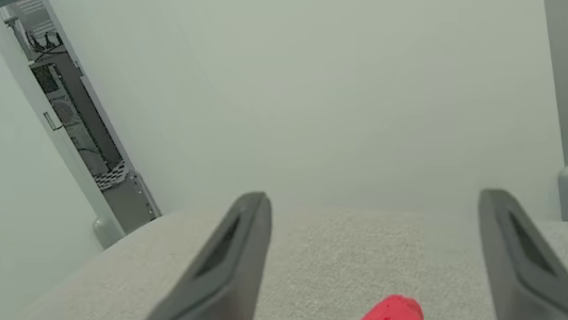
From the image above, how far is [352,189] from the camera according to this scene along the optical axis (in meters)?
0.920

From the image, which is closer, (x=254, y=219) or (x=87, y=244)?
(x=254, y=219)

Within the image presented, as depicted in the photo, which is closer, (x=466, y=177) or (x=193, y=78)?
(x=466, y=177)

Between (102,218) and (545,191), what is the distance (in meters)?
0.811

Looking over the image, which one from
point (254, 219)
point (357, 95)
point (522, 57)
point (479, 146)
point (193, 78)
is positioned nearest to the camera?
point (254, 219)

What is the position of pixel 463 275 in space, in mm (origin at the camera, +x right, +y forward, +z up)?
(125, 353, -81)

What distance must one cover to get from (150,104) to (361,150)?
0.498m

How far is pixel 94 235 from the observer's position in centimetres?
106.9

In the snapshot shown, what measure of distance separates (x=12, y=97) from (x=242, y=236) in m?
0.967

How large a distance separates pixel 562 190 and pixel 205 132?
2.219 ft

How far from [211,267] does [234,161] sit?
38.76 inches

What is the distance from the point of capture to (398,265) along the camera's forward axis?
1.280ft

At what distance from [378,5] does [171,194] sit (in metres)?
0.733

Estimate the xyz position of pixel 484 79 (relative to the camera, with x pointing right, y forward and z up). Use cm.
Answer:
(26.8, 67.8, 10.8)

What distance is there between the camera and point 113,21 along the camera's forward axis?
1.076 meters

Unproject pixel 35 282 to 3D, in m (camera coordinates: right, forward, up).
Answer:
(-0.431, 0.982, -0.215)

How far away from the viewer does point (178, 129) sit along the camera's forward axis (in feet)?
3.690

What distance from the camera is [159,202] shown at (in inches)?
51.45

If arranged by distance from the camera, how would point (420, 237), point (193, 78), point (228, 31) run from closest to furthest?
1. point (420, 237)
2. point (228, 31)
3. point (193, 78)

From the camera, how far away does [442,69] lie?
707mm

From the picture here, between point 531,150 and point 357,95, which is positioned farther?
point 357,95

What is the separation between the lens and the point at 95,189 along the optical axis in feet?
3.419

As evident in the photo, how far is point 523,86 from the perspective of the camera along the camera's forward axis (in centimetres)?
64.9
